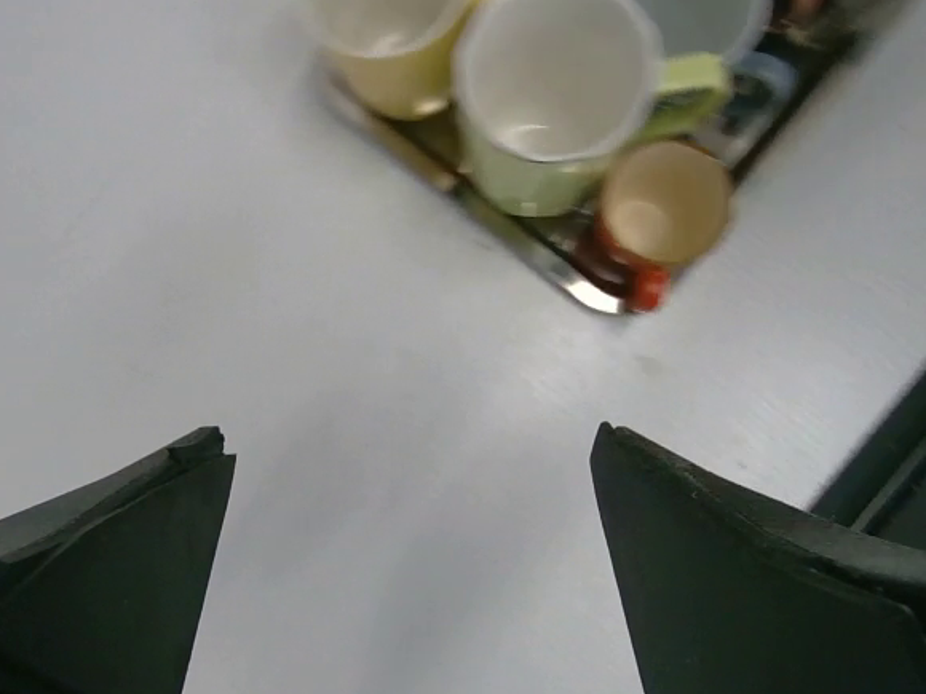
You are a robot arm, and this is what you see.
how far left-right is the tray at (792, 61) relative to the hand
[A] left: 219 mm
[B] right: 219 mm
B
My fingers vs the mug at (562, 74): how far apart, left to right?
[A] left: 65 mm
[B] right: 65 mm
B
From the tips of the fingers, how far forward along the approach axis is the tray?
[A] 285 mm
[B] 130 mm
A
